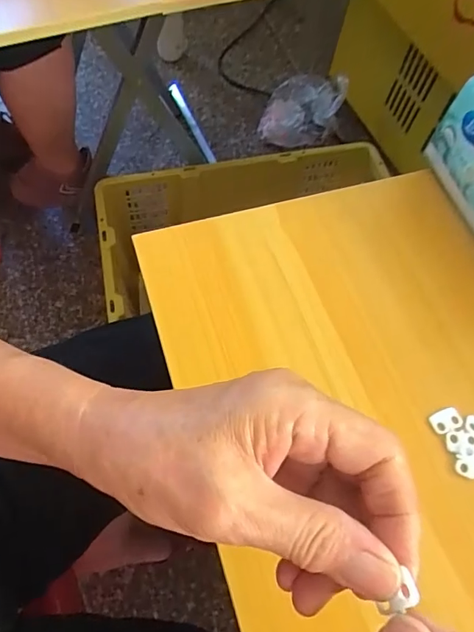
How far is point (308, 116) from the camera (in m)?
1.027
